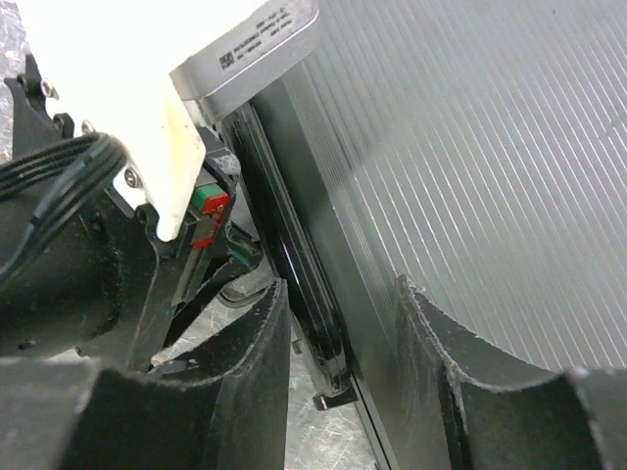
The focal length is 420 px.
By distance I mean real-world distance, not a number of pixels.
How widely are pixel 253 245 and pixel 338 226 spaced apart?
7.0 centimetres

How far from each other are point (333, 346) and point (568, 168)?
12.1 centimetres

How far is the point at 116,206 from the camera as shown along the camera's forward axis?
117mm

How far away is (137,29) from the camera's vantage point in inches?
3.49

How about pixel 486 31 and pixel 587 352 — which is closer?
pixel 587 352

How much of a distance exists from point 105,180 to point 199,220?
1.01 inches

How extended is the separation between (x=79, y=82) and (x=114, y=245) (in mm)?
43

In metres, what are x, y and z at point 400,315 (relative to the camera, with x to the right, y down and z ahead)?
(0.026, 0.024, 0.124)

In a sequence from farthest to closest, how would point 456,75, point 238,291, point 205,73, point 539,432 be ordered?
1. point 238,291
2. point 456,75
3. point 205,73
4. point 539,432

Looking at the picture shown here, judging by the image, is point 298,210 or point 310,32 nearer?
point 310,32

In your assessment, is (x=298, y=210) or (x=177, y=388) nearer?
(x=177, y=388)

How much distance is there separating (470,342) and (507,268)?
0.083 m

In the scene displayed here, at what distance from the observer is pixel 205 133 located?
0.434 ft

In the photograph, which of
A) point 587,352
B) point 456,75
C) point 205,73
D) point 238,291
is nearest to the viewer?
point 205,73

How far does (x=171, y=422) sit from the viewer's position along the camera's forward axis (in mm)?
51

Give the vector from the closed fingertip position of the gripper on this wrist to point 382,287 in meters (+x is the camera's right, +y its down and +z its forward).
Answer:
(0.013, 0.002, 0.003)

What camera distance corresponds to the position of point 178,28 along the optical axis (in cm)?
8.8

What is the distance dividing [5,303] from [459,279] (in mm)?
136

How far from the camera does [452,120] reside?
0.168 metres

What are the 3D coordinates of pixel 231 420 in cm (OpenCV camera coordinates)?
(-1.2, 2.7, 6.3)

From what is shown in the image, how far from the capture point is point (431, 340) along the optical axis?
0.281 ft

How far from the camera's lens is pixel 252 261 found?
0.223 m

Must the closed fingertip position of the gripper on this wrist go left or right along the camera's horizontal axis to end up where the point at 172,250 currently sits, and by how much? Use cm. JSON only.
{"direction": "left", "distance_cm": 4.9}

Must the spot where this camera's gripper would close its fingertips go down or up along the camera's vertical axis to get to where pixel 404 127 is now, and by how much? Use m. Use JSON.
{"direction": "up", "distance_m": 0.060}

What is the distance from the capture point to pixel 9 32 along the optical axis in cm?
27.4

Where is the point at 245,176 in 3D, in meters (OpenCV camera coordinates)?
(-0.026, -0.022, 0.165)

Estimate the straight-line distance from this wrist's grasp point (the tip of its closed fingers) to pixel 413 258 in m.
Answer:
0.027
